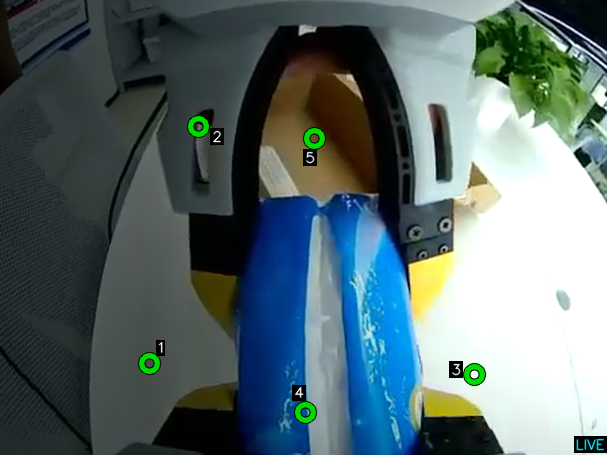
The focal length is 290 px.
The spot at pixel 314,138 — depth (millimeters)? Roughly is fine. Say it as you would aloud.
Three hundred ninety-one millimetres.

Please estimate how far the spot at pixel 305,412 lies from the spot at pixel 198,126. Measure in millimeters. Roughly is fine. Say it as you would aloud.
Eighty-nine millimetres.

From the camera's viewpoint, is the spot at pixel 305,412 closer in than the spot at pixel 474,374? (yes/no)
Yes.

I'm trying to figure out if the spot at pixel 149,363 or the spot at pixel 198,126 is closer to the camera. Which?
The spot at pixel 198,126.

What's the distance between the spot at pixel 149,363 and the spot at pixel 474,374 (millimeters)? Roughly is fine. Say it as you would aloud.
Three hundred eight millimetres.

